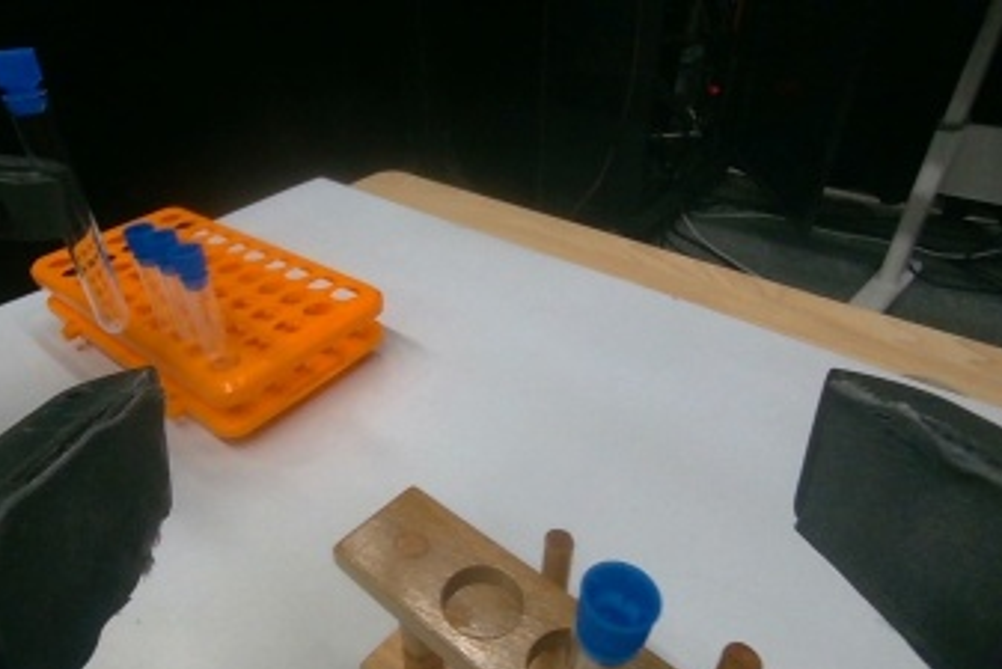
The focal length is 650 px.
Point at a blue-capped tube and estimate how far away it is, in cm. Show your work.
Location: (619, 599)
Edges: (573, 633), (640, 648)
Size in pixels = √((640 - 573)² + (648 - 633)²) = 69 px
Physical size ≈ 1.4 cm
Depth = focal length · physical size / size in pixels = 650 · 1.4 / 69 = 13.2 cm
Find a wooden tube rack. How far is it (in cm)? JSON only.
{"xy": [471, 658], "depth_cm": 16.5}
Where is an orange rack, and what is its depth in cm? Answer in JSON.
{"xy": [298, 307], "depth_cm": 38.5}
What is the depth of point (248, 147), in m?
1.407
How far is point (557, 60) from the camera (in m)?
1.450
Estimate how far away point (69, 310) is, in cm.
44.8
